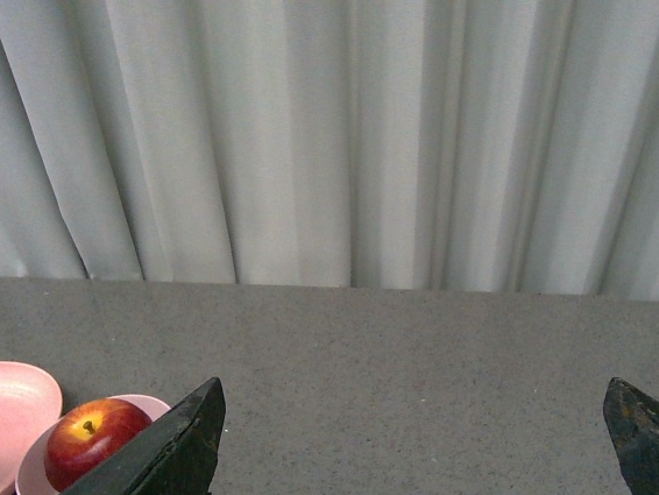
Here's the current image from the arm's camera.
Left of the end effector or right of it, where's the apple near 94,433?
Left.

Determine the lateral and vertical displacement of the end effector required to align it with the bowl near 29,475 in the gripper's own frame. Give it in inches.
11.0 in to the left; 9.8 in down.

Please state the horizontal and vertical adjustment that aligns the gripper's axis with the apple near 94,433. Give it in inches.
8.4 in to the left; 7.8 in down.

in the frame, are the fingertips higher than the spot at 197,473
Yes.

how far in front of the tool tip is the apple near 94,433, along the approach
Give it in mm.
166 mm.

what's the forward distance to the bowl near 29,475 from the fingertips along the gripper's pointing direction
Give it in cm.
16.7 cm.

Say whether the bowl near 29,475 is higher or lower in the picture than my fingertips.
Lower.

